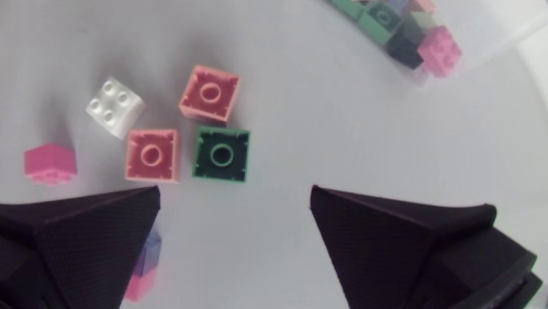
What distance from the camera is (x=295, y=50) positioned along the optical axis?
189mm

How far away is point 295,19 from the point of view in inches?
7.72

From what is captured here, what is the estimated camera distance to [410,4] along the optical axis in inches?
7.30

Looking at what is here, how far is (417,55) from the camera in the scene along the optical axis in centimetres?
17.6

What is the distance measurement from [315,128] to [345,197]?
0.329 feet

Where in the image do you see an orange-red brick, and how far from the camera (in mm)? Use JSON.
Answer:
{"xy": [210, 94], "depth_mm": 153}

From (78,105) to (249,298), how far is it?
19.7 cm

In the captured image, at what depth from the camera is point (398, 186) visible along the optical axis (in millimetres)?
181

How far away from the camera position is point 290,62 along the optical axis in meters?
0.186

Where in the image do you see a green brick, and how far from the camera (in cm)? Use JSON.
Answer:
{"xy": [222, 154], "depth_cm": 14.7}

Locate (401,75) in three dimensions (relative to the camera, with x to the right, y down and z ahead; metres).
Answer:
(0.120, -0.069, 0.202)

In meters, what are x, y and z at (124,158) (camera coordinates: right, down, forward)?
(-0.104, 0.005, 0.153)

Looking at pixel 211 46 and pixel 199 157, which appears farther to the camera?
pixel 211 46

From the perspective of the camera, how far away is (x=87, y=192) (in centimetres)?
14.3

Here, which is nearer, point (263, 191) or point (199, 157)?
point (199, 157)

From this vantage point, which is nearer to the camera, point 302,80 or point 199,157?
point 199,157

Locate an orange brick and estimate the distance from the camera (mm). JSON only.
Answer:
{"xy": [152, 154], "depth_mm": 141}

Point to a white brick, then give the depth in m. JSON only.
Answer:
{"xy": [112, 105], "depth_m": 0.140}

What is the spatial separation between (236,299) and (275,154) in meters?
0.104

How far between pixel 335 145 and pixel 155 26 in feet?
0.581

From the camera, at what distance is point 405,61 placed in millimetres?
193

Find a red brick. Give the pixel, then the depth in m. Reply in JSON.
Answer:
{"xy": [49, 163], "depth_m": 0.114}
